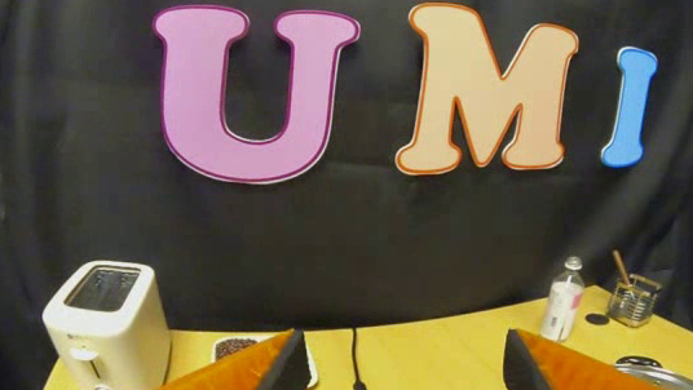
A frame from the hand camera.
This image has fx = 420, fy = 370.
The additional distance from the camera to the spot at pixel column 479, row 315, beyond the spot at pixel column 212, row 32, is 217 millimetres.
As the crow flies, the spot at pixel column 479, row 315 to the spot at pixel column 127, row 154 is 707 millimetres.
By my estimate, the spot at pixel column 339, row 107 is 609 millimetres from the camera.
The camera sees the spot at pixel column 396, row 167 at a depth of 658 millimetres.
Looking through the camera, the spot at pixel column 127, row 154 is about 583 millimetres away.
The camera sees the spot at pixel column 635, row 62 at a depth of 666 millimetres.
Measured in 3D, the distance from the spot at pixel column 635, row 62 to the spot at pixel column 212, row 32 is 813 millimetres.
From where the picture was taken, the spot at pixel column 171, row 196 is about 618 millimetres away.
